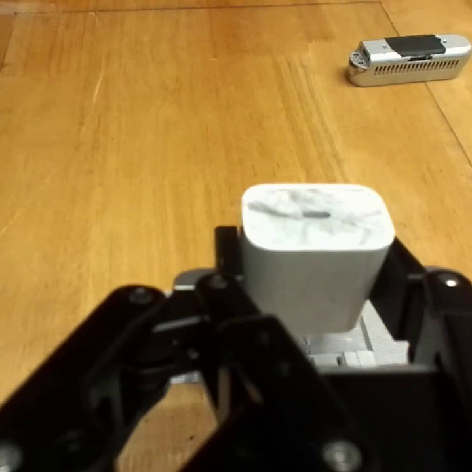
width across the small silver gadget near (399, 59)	3.1 cm
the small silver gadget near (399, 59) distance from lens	33.5 cm
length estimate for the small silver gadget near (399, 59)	8.8 cm
